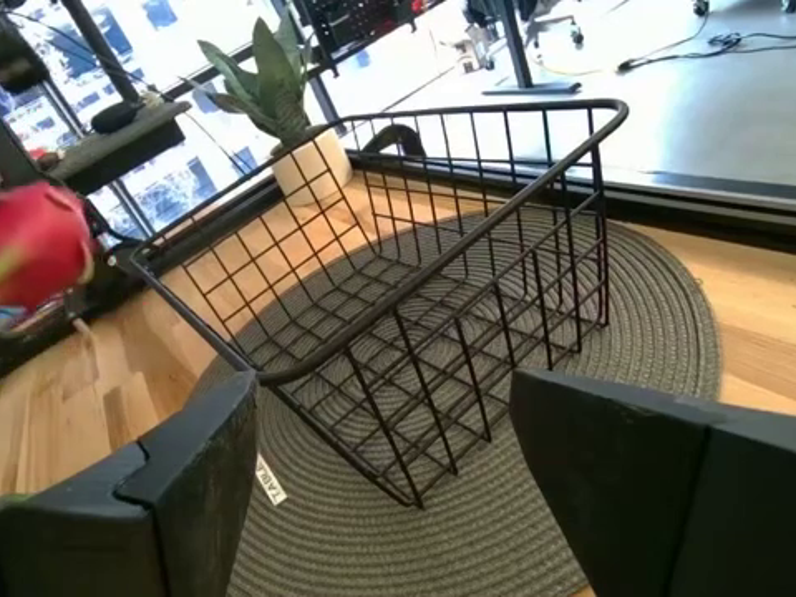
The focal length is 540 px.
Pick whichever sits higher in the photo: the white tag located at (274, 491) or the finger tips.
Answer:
The finger tips
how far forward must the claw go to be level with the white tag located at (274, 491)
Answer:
Roughly 17.1 centimetres
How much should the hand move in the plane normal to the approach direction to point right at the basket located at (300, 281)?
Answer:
Left by 5.0 centimetres, then down by 11.7 centimetres
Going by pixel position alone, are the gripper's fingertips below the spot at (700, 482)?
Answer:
No
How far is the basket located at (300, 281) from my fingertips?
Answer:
Roughly 44.0 centimetres
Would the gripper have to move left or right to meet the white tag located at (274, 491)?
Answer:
Left
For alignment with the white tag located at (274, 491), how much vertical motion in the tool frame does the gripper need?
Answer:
Down by 17.0 centimetres
